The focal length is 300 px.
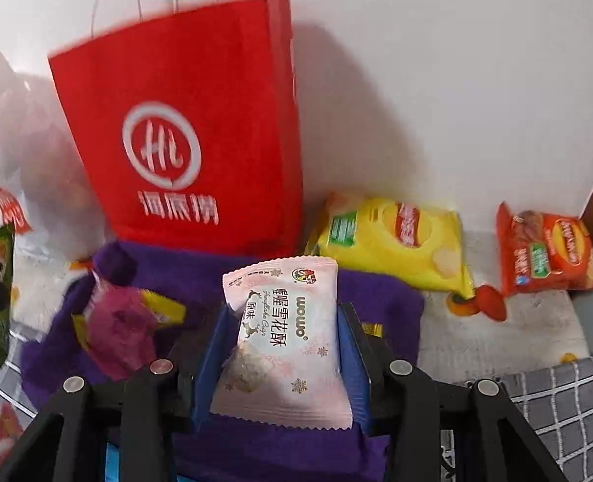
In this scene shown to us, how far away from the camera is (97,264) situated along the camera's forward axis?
291 millimetres

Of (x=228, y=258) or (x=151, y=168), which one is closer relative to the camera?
(x=151, y=168)

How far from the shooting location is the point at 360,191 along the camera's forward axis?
0.366 metres

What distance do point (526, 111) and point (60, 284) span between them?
24.73 inches

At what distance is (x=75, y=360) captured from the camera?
0.227 metres

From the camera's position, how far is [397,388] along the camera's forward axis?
0.070 meters

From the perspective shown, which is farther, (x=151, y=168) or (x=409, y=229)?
(x=409, y=229)

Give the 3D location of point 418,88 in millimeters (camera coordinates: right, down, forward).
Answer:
(131, -159, 271)

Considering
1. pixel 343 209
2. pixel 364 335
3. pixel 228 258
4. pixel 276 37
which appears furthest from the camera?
pixel 343 209

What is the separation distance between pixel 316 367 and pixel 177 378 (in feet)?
0.143

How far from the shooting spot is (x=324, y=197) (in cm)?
37.9

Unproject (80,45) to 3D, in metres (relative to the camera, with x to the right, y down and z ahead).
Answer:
(-0.184, -0.168, 0.168)

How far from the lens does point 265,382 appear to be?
3.44 inches

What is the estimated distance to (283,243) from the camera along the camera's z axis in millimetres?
289

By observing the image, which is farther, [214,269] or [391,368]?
[214,269]

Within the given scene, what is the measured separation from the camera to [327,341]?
97 mm

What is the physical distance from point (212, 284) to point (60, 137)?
10.71 inches

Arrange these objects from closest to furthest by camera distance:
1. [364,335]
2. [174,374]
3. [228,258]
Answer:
[174,374], [364,335], [228,258]

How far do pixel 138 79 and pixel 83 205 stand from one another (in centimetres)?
20.5

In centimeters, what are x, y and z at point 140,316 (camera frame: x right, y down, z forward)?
(-12.7, 6.3, 21.8)

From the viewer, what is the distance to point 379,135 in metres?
0.316

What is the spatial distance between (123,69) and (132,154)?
86mm

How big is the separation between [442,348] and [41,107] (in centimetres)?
52.6
